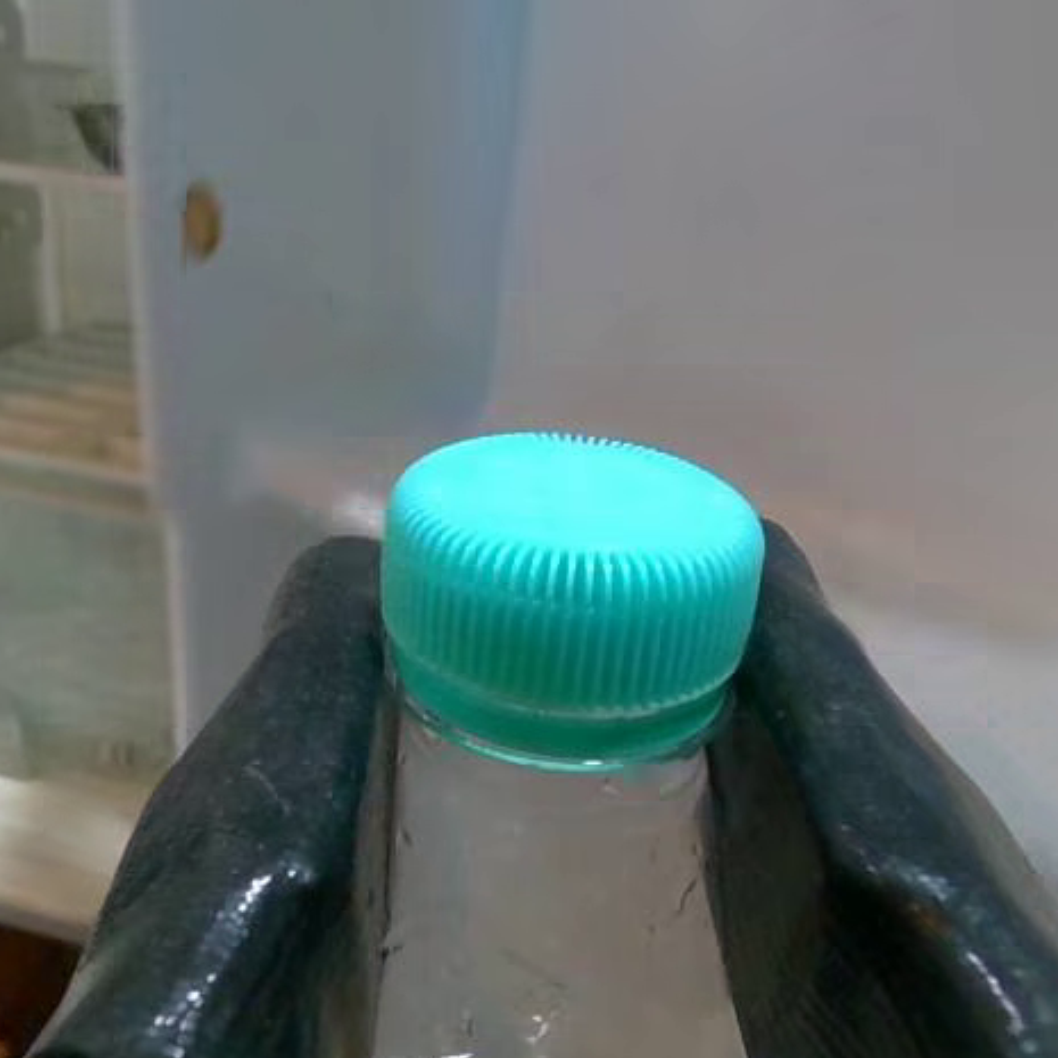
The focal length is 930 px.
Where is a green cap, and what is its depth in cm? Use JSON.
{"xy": [572, 579], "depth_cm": 6.2}
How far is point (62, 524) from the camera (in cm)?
52.2
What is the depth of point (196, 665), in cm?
24.4
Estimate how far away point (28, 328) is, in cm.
75.6
